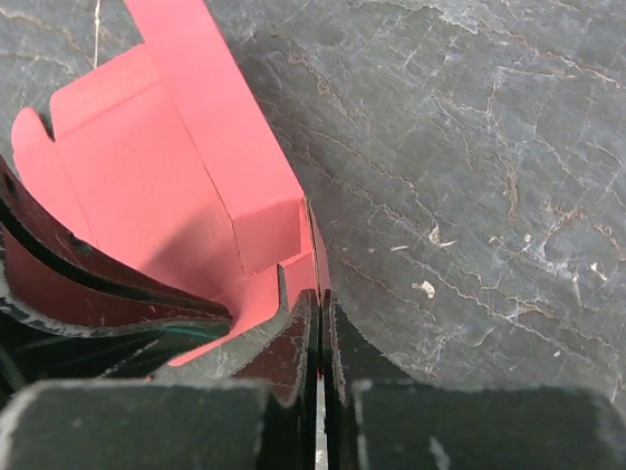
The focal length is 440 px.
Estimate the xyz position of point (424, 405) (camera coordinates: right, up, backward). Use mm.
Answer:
(9, -14, -35)

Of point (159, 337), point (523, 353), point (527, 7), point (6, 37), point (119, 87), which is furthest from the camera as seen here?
point (6, 37)

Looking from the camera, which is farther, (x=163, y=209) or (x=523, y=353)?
(x=163, y=209)

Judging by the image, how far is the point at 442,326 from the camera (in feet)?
0.648

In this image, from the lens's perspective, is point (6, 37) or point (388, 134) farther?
point (6, 37)

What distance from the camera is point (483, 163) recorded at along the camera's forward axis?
20.6 cm

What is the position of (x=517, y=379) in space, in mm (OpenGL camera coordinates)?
(91, -64, -189)

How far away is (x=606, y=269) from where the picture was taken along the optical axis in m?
0.190

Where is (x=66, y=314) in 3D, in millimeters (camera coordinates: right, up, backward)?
(-67, -22, -119)

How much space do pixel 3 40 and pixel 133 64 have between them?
8.8 centimetres

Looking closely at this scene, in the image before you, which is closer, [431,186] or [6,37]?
[431,186]

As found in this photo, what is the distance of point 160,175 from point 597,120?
21.4cm

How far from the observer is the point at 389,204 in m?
0.210

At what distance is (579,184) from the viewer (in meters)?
0.198

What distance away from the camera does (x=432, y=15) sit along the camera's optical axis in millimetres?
221

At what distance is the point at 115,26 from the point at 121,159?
8.0 cm

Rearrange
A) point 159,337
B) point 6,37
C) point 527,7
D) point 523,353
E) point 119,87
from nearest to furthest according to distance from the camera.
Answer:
1. point 159,337
2. point 523,353
3. point 527,7
4. point 119,87
5. point 6,37

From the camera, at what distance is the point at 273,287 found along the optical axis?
210 millimetres

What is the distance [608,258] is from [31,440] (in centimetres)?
22.2

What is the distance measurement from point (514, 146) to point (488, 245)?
49 mm

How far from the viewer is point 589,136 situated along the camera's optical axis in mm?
200

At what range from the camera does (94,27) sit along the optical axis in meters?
0.250

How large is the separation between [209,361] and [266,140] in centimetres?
12.3
